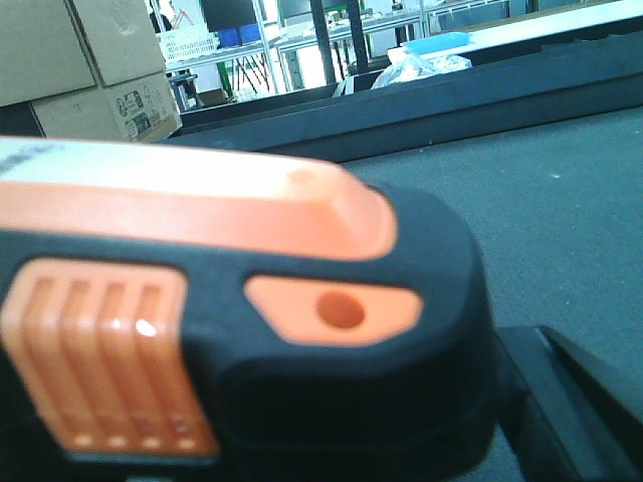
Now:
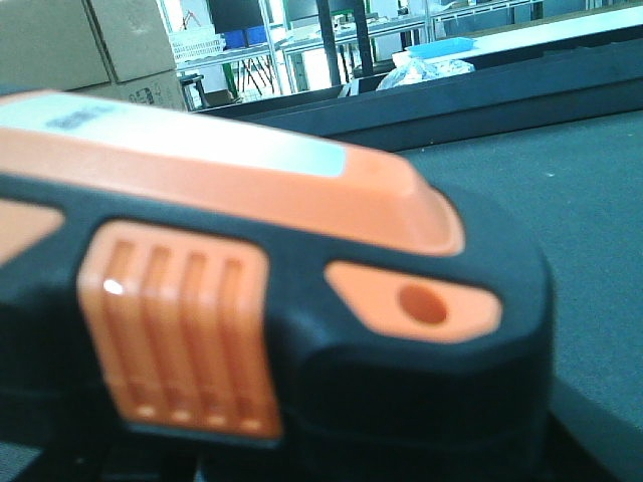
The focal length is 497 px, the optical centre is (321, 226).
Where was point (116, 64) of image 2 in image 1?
[101, 67]
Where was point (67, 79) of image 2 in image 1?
[51, 84]
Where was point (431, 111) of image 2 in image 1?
[429, 111]
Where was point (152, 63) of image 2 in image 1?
[140, 65]
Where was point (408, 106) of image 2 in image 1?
[405, 106]
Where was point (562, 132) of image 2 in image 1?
[565, 129]
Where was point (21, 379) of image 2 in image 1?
out of view
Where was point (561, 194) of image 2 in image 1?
[568, 197]
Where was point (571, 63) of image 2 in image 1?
[573, 58]
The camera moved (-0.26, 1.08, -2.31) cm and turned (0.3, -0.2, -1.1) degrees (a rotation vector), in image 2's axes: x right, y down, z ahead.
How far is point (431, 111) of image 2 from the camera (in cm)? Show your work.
Match in image 1: (429, 111)
Lens distortion: small
With the camera's turn undone = (429, 111) rotated by (-0.3, 0.2, 1.1) degrees = (433, 116)
Shift in y = 116 - 111 = 5 px, too small to triangulate
Depth by eye ≈ 66.7 cm
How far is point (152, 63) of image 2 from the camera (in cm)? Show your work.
Match in image 1: (140, 65)
Lens distortion: small
With the camera's turn undone = (140, 65) rotated by (-0.3, 0.2, 1.1) degrees = (145, 65)
Shift in x = 145 - 152 = -7 px, too small to triangulate
Depth by eye ≈ 86.9 cm
